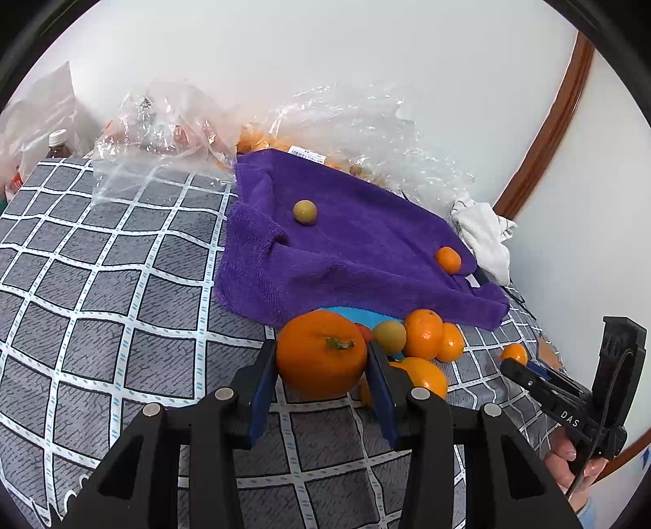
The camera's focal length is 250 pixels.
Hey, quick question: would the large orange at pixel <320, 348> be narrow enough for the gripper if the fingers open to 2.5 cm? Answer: No
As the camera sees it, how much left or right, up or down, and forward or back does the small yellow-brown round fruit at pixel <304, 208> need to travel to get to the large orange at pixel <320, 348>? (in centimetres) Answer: 1.6 cm to the right, 9.8 cm down and 12.9 cm back
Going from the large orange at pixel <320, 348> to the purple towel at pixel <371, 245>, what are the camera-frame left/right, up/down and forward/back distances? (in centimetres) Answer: 5.7 cm to the right, 6.9 cm up and 17.4 cm forward
